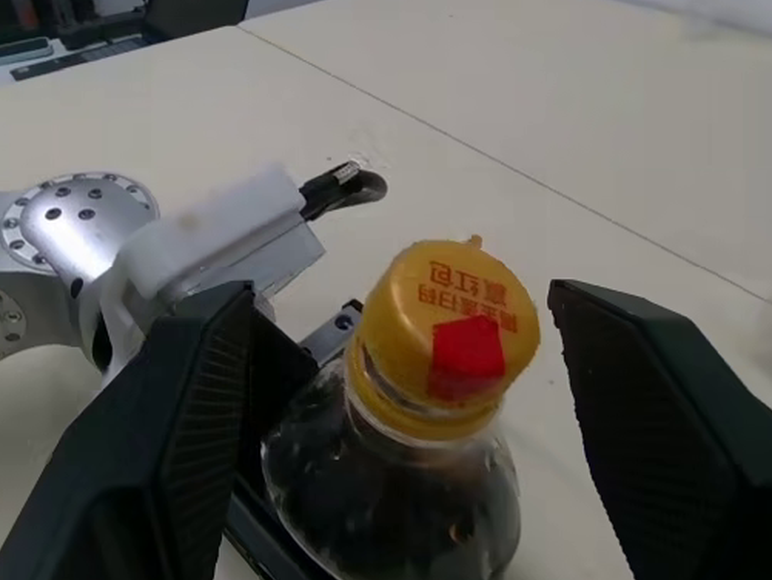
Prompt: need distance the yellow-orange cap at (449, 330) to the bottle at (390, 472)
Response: 3.7 centimeters

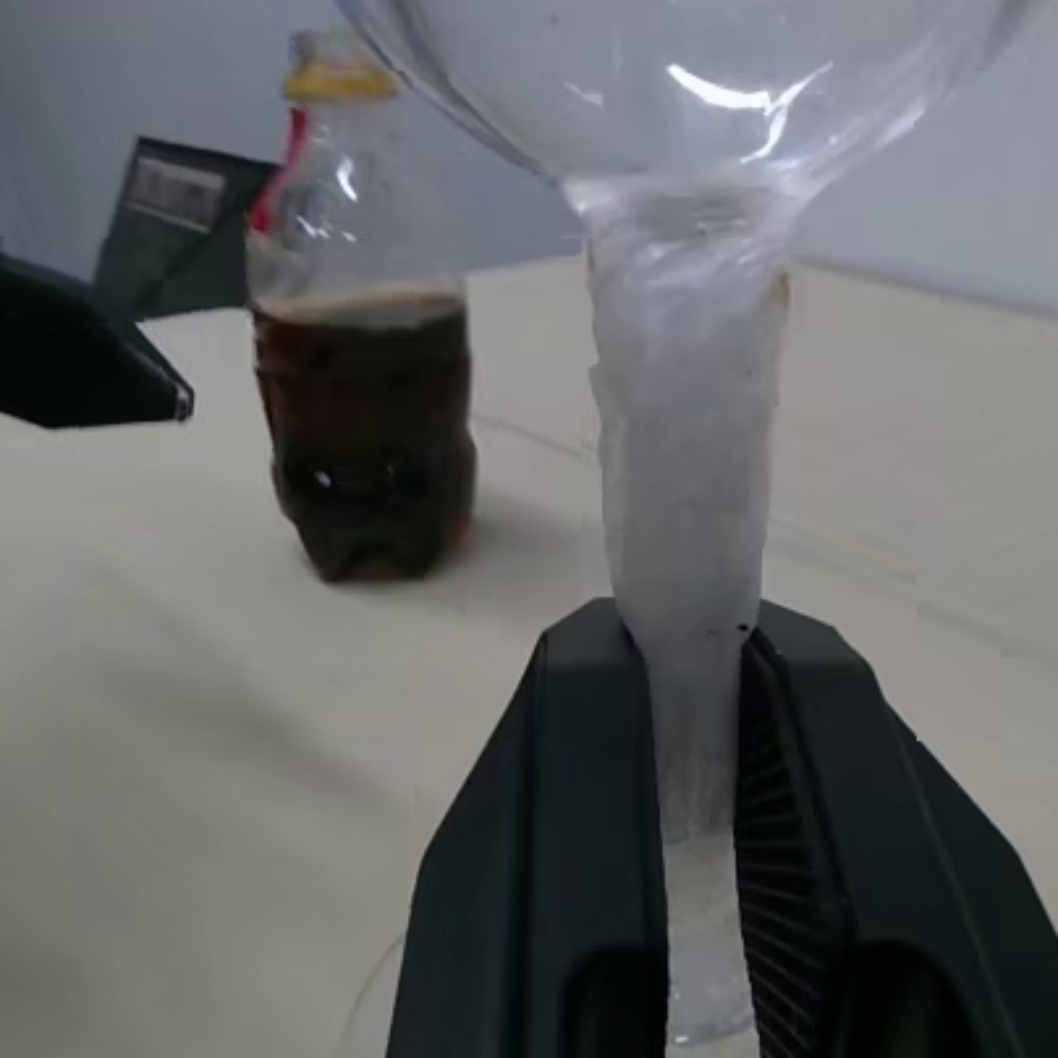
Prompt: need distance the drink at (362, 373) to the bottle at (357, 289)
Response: 2.3 centimeters

